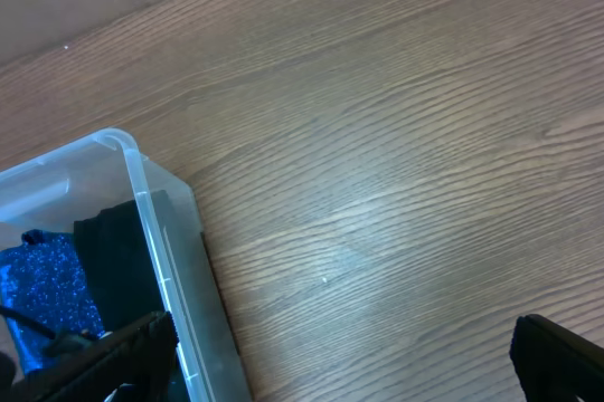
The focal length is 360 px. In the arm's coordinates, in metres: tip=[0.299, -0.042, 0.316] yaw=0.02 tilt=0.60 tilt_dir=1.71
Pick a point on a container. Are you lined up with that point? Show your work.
Container: pixel (94, 174)
Spot straight below the gripper: (368, 276)
Gap right in the image ≈ -0.272 m
Gap up in the image ≈ 0.102 m
Image right, in the arm's axes = (cos(yaw), sin(yaw)) = (cos(0.02), sin(0.02)) = (1.000, 0.020)
Image up, in the arm's axes = (-sin(yaw), cos(yaw)) = (-0.020, 1.000)
Move = gap right × image right + gap up × image up = -0.272 × (1.000, 0.020) + 0.102 × (-0.020, 1.000) = (-0.274, 0.097) m
Target = tip + move = (0.299, -0.042) + (-0.274, 0.097) = (0.025, 0.055) m
Length of the move = √((-0.274)² + 0.097²) = 0.291 m
Lined up (within 0.02 m)? 0.291 ≥ 0.02, so no
